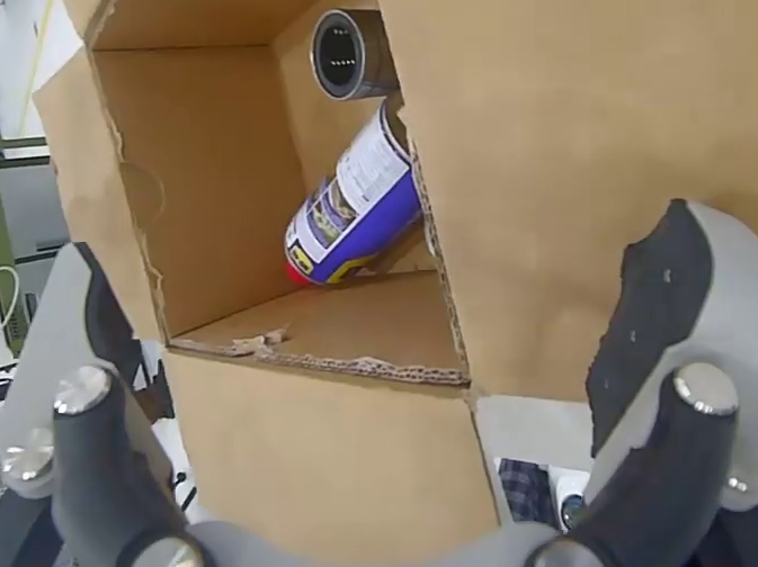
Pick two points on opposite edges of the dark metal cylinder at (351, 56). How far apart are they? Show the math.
True size: about 5.0 cm
Edge pixels: (343, 9), (359, 99)
Size in the image = sqrt((359 - 343)^2 + (99 - 9)^2) = 91 px
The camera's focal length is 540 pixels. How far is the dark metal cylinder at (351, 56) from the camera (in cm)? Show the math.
Depth = focal length * true size / size in the image = 540 * 5.0 / 91 = 29.7 cm
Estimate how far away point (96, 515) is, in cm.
6.5
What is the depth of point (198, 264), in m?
0.420
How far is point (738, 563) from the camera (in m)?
0.071
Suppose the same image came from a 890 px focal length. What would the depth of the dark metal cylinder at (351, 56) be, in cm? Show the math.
Depth = focal length * true size / size in the image = 890 * 5.0 / 91 = 48.9 cm
